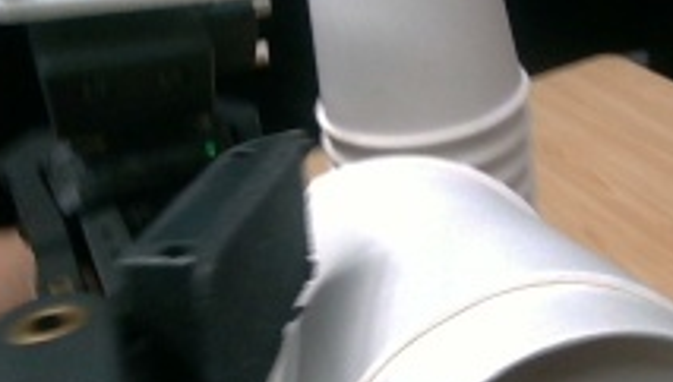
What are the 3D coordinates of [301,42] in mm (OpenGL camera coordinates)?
(-62, 286, -1333)

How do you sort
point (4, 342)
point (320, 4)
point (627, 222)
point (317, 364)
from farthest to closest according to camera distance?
point (627, 222)
point (320, 4)
point (317, 364)
point (4, 342)

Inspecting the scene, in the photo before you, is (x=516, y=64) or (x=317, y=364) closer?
(x=317, y=364)

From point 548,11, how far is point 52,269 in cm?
145.3

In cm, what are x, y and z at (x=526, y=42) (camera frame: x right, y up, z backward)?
(43.2, 33.9, -150.5)

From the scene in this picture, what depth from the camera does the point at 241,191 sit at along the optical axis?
0.09m

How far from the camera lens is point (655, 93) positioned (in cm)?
72.1

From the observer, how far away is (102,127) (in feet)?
0.68

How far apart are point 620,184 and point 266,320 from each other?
0.57 metres

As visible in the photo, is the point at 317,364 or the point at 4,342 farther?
the point at 317,364

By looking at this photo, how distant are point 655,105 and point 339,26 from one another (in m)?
0.57

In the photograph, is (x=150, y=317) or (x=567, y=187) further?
(x=567, y=187)

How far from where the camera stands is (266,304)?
0.282ft

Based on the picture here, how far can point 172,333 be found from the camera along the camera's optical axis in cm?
7.3

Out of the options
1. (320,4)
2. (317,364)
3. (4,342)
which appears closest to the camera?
(4,342)

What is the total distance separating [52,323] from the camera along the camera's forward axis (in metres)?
0.07

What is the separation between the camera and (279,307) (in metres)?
0.09

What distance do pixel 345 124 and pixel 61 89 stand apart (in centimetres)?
10.5

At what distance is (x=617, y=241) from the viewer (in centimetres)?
53.0

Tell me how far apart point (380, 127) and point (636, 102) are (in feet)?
1.83

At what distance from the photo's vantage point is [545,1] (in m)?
1.45

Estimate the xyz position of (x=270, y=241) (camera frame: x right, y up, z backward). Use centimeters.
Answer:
(-0.8, -0.6, -8.6)

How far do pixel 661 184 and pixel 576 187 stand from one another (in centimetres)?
7.6
